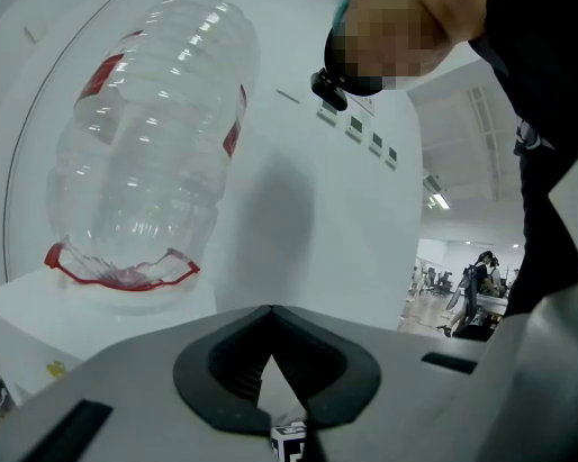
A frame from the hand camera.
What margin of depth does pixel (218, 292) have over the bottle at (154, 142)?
26.1 centimeters
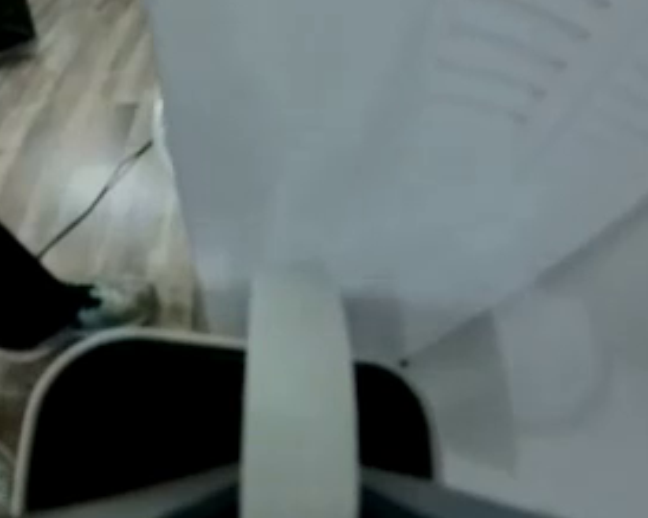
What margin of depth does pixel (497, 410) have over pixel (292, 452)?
25.6 centimeters
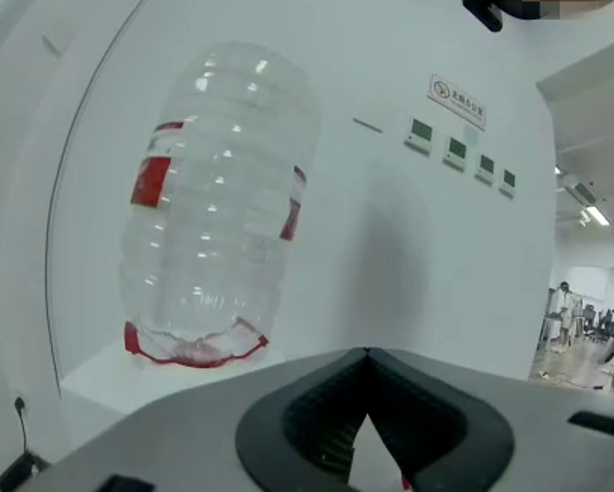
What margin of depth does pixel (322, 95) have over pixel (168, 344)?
22.6 centimeters
